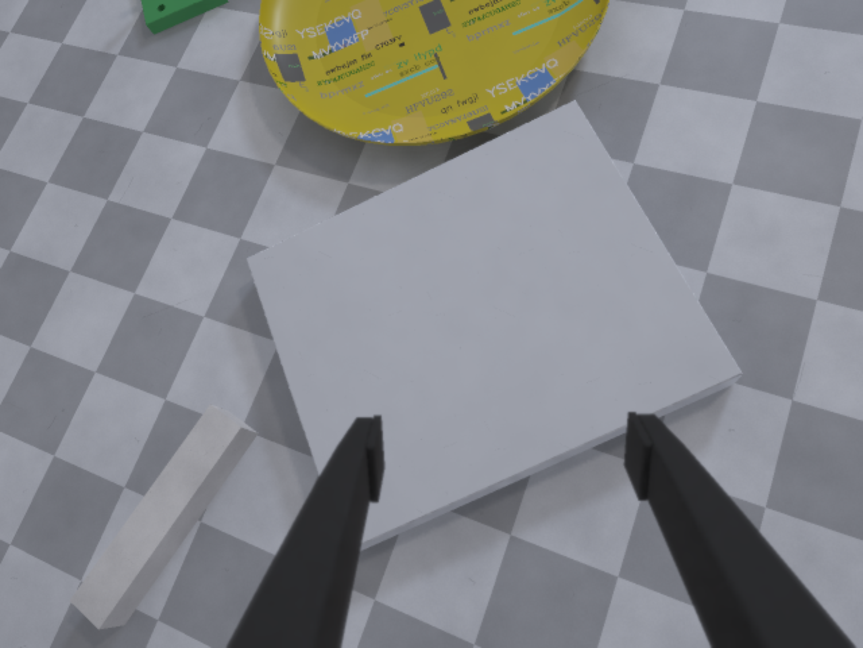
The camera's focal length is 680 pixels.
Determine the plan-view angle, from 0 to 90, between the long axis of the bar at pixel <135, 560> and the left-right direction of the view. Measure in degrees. 56
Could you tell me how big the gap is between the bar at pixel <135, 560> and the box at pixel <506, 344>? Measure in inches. 1.4
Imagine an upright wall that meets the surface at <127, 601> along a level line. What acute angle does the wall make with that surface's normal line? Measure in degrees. 89
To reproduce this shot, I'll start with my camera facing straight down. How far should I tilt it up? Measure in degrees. 22
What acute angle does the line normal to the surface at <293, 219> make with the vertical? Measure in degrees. 0
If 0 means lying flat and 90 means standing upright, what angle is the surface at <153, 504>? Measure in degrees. 0
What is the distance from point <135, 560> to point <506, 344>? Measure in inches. 9.6
